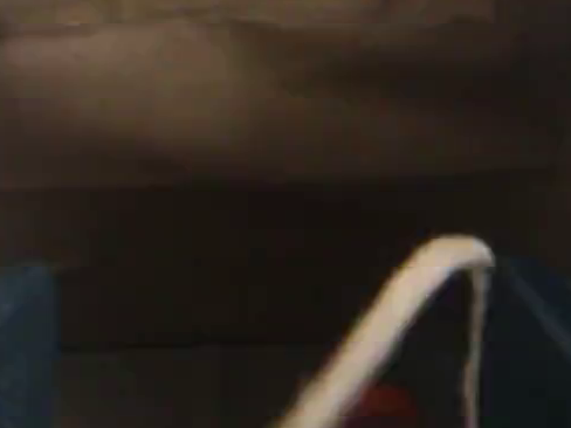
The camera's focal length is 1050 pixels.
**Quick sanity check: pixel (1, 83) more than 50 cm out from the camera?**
No

